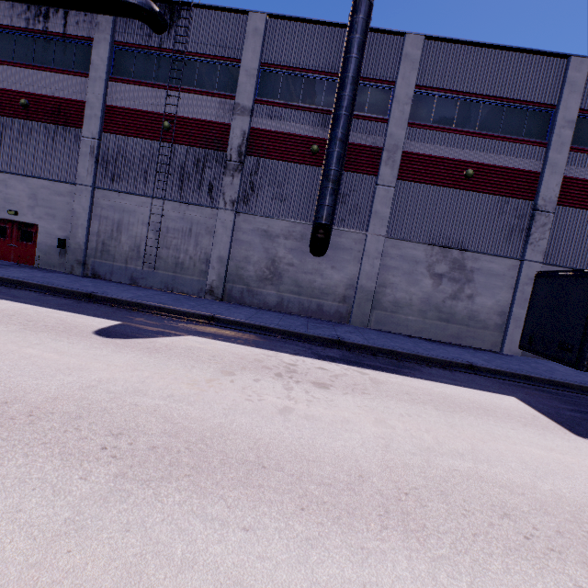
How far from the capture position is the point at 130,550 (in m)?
2.42

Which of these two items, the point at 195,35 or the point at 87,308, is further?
the point at 195,35

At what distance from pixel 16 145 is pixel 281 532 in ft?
75.4

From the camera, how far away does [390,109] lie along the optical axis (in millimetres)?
15086

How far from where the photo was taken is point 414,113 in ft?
49.7

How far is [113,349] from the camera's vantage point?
6.83m

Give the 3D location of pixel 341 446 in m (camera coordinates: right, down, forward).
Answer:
(0.73, 2.33, 4.51)

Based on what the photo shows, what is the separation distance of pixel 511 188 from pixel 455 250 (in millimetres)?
4096

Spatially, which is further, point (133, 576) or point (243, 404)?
point (243, 404)

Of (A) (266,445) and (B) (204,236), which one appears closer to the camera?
(A) (266,445)

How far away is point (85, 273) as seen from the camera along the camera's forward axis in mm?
16562

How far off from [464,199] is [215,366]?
15.0m

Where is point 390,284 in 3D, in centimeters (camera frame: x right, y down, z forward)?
(515, -51, 1563)

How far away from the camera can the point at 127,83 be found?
15.8 m

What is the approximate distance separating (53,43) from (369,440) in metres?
24.2

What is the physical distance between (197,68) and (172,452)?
61.5 feet

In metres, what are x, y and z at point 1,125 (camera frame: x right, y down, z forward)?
(-16.24, -9.35, 16.31)

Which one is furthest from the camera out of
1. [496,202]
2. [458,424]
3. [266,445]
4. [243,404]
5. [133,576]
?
[496,202]

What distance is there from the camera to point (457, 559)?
2.89 m

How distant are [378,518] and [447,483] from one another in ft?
4.80

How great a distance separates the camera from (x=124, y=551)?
241cm

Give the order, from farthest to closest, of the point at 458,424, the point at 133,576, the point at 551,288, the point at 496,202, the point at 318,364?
the point at 496,202 → the point at 551,288 → the point at 318,364 → the point at 458,424 → the point at 133,576

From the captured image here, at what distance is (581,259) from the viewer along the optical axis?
15.0 metres
